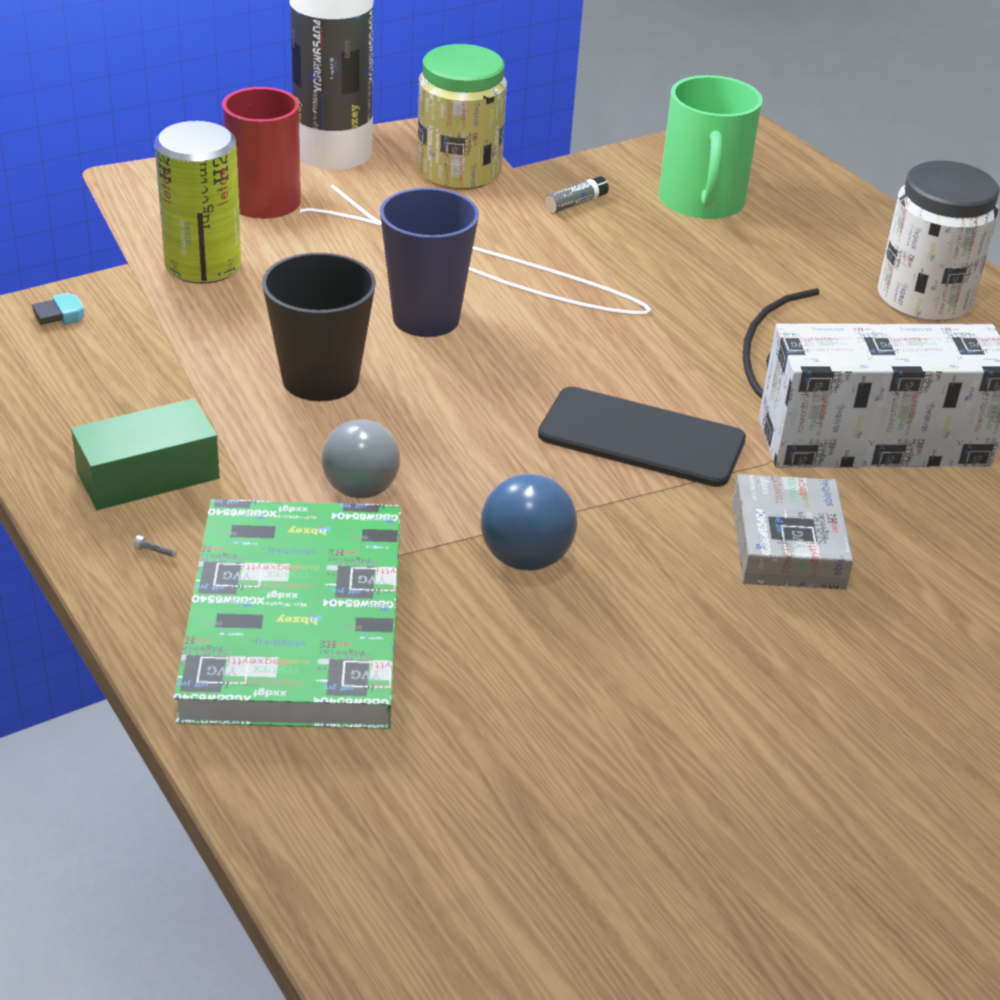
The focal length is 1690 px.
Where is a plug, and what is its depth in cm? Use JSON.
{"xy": [59, 310], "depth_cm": 137.7}
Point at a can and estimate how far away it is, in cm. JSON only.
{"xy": [199, 201], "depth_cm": 138.5}
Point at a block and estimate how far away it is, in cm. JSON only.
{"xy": [145, 453], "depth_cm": 119.0}
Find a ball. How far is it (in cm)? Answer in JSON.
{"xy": [528, 522], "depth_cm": 113.0}
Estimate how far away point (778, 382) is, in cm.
126.9
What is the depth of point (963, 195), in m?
1.392
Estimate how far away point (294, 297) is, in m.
1.323
